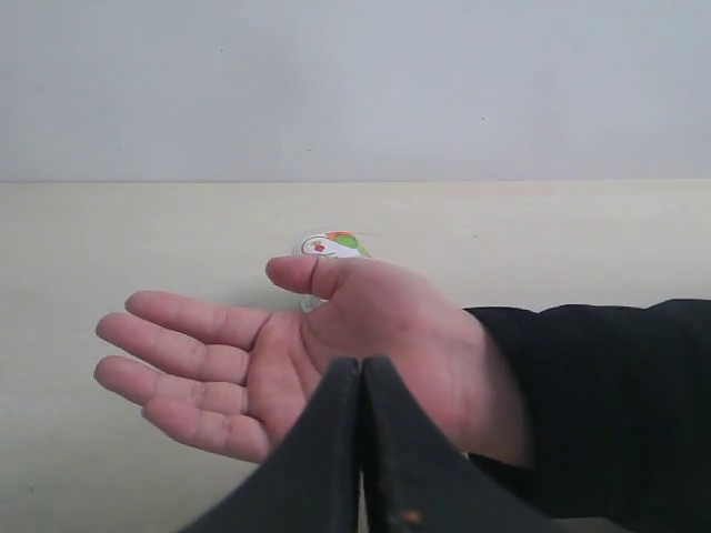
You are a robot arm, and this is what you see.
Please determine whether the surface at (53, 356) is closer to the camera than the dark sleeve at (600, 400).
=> no
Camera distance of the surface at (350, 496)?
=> 0.076 m
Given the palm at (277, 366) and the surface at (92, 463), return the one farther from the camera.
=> the surface at (92, 463)
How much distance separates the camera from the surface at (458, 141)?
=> 0.656 m
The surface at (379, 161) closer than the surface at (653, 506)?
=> no
